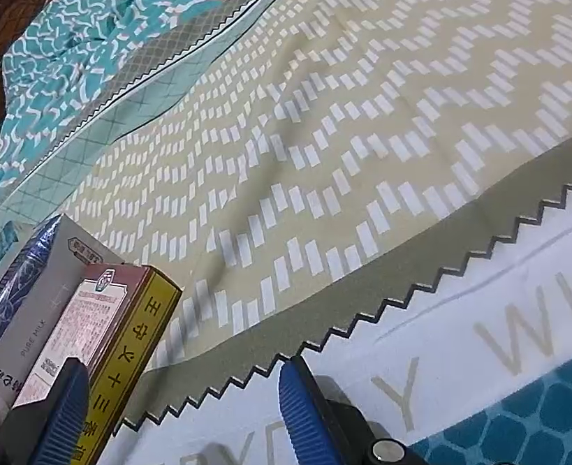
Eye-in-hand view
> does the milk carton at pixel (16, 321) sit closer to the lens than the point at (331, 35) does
yes
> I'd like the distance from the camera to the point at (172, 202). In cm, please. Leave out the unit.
24.9
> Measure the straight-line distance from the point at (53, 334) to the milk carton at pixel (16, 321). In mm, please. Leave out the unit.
20
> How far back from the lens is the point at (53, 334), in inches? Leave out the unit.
7.2
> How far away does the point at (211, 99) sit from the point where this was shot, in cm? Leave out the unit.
30.8
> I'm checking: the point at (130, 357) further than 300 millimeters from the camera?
no
